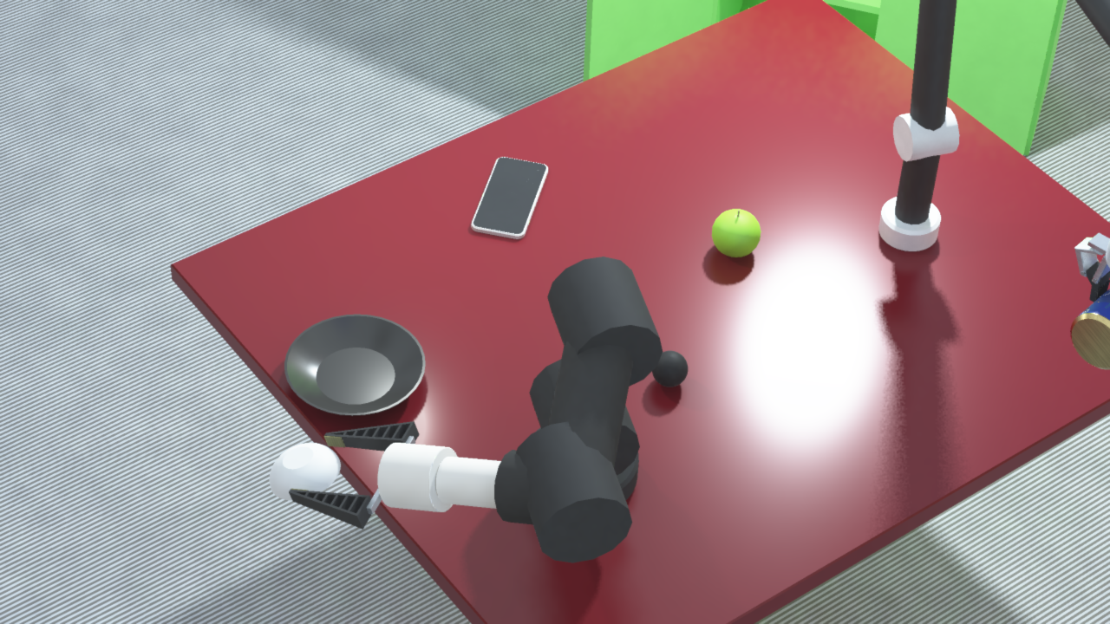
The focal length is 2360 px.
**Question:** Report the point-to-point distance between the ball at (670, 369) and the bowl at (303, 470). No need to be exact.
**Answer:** 0.5 metres

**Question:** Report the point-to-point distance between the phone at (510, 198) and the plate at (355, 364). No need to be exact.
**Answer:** 0.3 metres

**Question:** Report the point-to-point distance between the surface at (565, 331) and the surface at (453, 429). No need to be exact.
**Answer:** 0.3 metres

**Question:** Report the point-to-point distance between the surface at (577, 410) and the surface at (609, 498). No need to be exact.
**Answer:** 0.1 metres

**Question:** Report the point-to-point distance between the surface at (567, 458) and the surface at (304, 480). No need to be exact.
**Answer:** 0.3 metres

